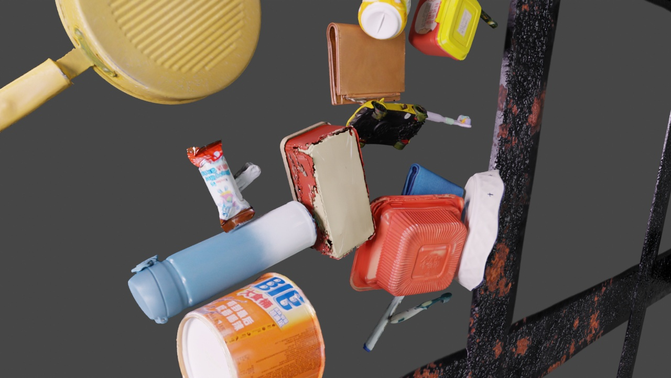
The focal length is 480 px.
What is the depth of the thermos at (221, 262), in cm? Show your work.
Edges: (138, 305), (311, 214)
Physical size across the line of sight ≈ 22.9 cm
Size in pixels = √((311 − 138)² + (305 − 214)²) = 195 px
Distance = focal length × physical size / size in pixels = 480 × 22.9 / 195 = 56.4 cm
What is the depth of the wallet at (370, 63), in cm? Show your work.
Edges: (354, 24), (354, 103)
Physical size across the line of sight ≈ 11.0 cm
Size in pixels = 103 − 24 = 79 px
Distance = focal length × physical size / size in pixels = 480 × 11.0 / 79 = 66.8 cm
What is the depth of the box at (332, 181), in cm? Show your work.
Edges: (313, 124), (347, 254)
Physical size across the line of sight ≈ 17.9 cm
Size in pixels = √((347 − 313)² + (254 − 124)²) = 134 px
Distance = focal length × physical size / size in pixels = 480 × 17.9 / 134 = 64.1 cm
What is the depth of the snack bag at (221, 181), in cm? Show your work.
Edges: (203, 146), (241, 224)
Physical size across the line of sight ≈ 10.0 cm
Size in pixels = √((241 − 203)² + (224 − 146)²) = 87 px
Distance = focal length × physical size / size in pixels = 480 × 10.0 / 87 = 55.2 cm
